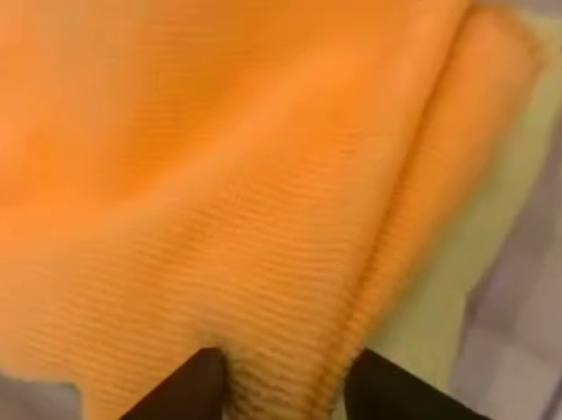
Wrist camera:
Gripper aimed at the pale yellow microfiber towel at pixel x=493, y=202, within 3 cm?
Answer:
No.
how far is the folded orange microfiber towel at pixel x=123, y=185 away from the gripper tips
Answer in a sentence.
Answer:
The straight-line distance between the gripper tips and the folded orange microfiber towel at pixel x=123, y=185 is 66 mm.
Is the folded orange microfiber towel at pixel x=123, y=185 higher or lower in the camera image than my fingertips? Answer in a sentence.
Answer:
The folded orange microfiber towel at pixel x=123, y=185 is higher in the camera image.
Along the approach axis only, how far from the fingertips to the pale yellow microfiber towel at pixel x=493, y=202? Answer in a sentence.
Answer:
In the pointing direction, the distance still to close between the jaws and the pale yellow microfiber towel at pixel x=493, y=202 is 49 mm.
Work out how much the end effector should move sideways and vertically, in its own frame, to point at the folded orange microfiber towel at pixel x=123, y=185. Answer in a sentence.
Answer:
The alignment correction needed for the folded orange microfiber towel at pixel x=123, y=185 in the gripper frame is 39 mm left and 26 mm up.
